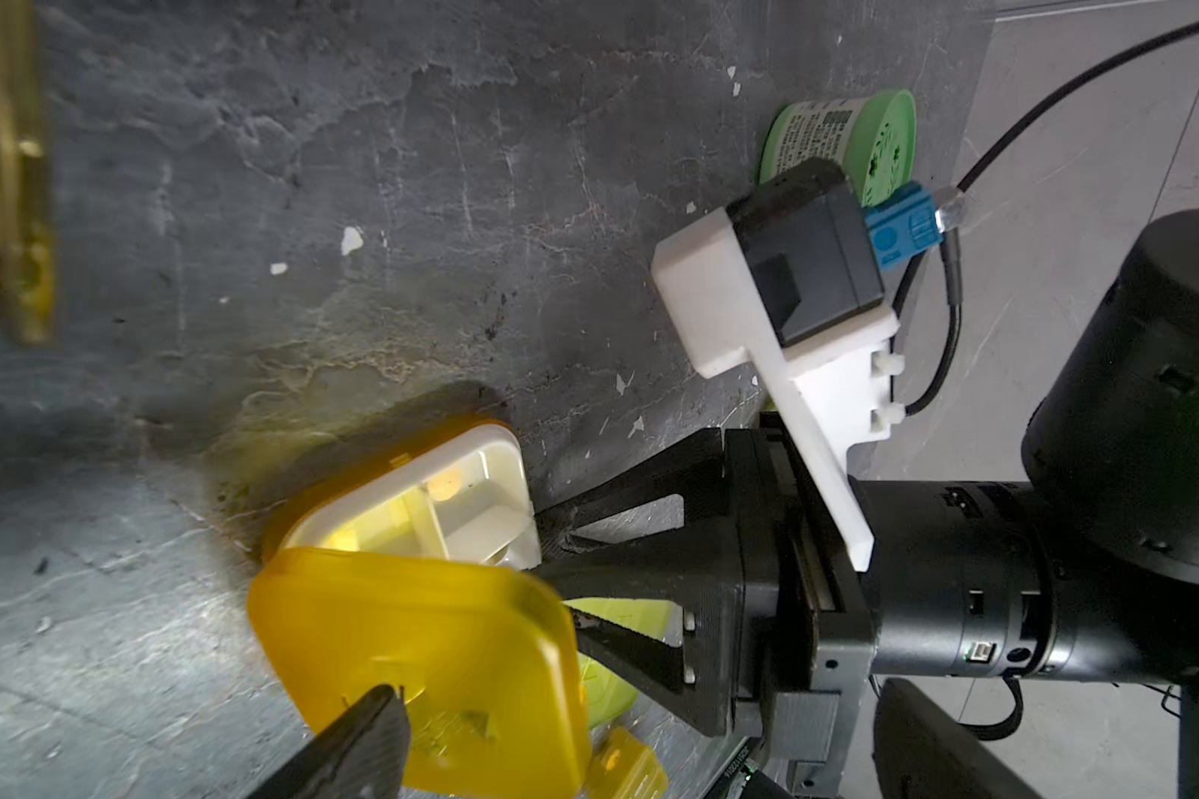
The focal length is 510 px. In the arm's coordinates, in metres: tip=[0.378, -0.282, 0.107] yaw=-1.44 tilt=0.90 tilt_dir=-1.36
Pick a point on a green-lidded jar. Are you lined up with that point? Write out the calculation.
Green-lidded jar: at (859, 133)
Spot straight below the gripper: (588, 677)
Offset right in the image ≈ 0.194 m
Offset up in the image ≈ 0.107 m
Image right, in the arm's axes = (cos(yaw), sin(yaw)) = (cos(-1.44), sin(-1.44)) = (0.130, -0.991)
Image up, in the arm's axes = (-sin(yaw), cos(yaw)) = (0.991, 0.130)
Move = offset right × image right + offset up × image up = 0.194 × (0.130, -0.991) + 0.107 × (0.991, 0.130) = (0.131, -0.178) m
Target = tip + move = (0.378, -0.282) + (0.131, -0.178) = (0.509, -0.460) m
Length of the move = √(0.131² + (-0.178)²) = 0.221 m
Lined up (within 0.02 m)? 0.221 ≥ 0.02, so no
